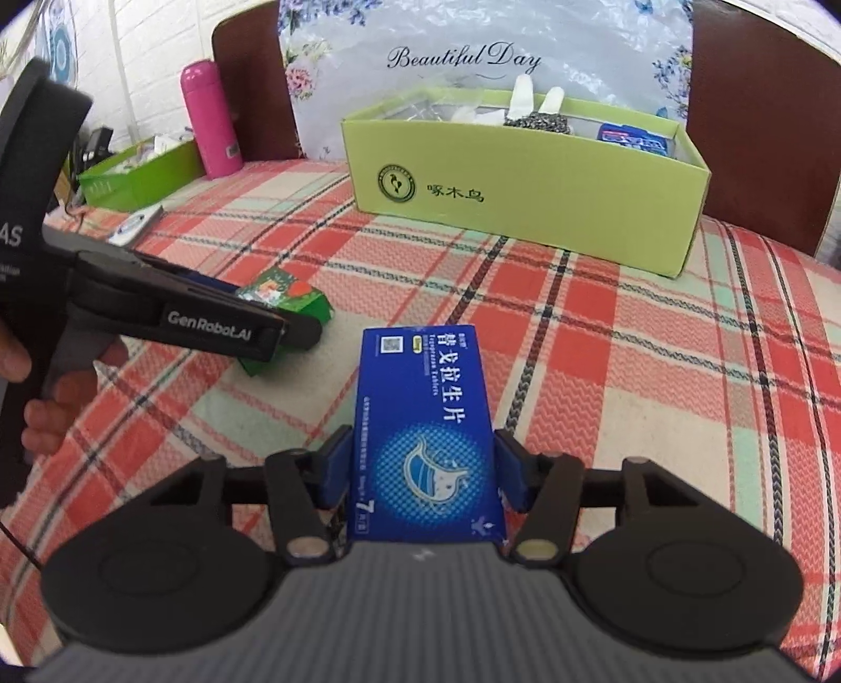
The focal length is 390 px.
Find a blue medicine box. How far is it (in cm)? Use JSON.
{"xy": [421, 480], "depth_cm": 12.2}
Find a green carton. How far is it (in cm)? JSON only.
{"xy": [276, 288], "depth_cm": 22.2}
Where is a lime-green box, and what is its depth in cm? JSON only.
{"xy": [576, 193], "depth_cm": 23.6}
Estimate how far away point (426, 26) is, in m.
0.32
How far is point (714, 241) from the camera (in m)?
0.27
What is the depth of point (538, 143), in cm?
22.4
